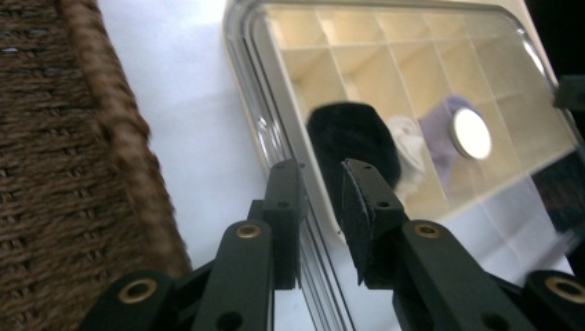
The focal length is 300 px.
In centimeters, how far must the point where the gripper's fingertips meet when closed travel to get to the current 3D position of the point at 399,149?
9.4

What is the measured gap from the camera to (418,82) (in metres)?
0.27

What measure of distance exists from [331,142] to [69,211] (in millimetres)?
143

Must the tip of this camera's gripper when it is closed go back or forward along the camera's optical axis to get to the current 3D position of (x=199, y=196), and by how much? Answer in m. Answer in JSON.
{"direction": "forward", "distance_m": 0.077}

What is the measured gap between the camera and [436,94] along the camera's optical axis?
26.1cm

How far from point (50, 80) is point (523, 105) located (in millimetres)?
368

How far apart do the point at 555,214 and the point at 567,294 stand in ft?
1.38

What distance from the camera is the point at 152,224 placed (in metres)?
0.07

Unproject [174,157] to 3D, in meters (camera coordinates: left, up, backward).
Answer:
(0.075, 0.005, -0.188)

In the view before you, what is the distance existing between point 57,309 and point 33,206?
53mm

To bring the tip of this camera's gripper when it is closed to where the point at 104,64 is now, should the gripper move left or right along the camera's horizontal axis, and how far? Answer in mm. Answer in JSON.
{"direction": "left", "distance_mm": 56}

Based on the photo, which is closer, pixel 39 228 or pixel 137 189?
pixel 137 189

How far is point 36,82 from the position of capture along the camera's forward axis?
0.16 m

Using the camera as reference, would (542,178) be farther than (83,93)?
Yes

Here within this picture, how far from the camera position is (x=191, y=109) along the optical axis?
19.9cm

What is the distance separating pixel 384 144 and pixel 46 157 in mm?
184

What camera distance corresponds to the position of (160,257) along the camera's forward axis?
64mm

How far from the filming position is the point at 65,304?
0.485 feet

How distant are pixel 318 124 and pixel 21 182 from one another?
15.5cm

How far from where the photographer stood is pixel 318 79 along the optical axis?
0.722 feet

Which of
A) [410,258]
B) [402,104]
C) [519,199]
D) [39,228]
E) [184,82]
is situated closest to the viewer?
[410,258]

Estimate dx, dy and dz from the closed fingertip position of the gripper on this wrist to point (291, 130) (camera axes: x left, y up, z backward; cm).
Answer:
(1.0, 2.5, -3.6)

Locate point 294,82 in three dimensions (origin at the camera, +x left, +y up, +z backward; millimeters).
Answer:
(-1, 67, -240)

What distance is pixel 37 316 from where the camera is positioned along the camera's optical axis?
0.469 ft

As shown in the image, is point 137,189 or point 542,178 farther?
point 542,178

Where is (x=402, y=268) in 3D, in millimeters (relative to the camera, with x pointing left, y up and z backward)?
(-25, -24, -69)

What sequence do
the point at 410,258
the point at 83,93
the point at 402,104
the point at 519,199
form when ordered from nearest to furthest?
1. the point at 410,258
2. the point at 83,93
3. the point at 402,104
4. the point at 519,199
